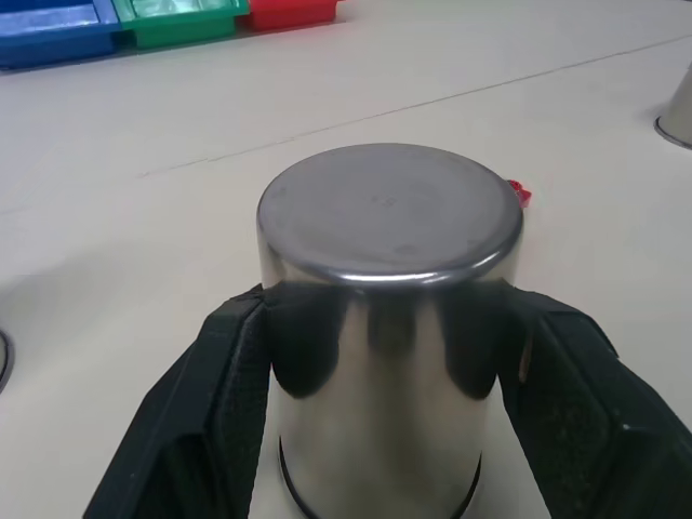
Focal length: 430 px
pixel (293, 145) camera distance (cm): 26.5
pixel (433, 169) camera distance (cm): 9.3
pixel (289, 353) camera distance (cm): 7.9
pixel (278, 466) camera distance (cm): 11.0
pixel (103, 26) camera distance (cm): 37.5
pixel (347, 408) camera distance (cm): 7.8
